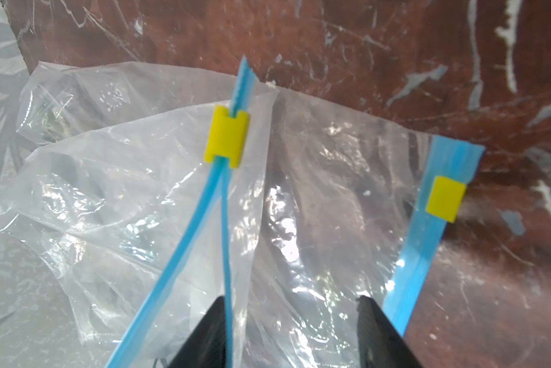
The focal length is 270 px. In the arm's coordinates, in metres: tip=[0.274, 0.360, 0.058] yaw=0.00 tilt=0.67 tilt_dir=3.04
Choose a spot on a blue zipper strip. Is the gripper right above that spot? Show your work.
Blue zipper strip: at (248, 76)
Spot straight below the gripper: (355, 234)
Gap right in the image ≈ -0.066 m
Gap up in the image ≈ 0.062 m
Image right, in the arm's axes = (cos(yaw), sin(yaw)) = (cos(0.00), sin(0.00)) = (1.000, 0.000)
Image up, in the arm's axes = (-sin(yaw), cos(yaw)) = (0.000, 1.000)
Move = gap right · image right + gap up · image up = -0.066 · (1.000, 0.000) + 0.062 · (0.000, 1.000) = (-0.066, 0.062) m
New position = tip + move = (0.274, 0.360) + (-0.066, 0.062) = (0.208, 0.422) m
Length of the move = √((-0.066)² + 0.062²) = 0.091 m
Lined up (within 0.02 m)? 0.091 ≥ 0.02, so no
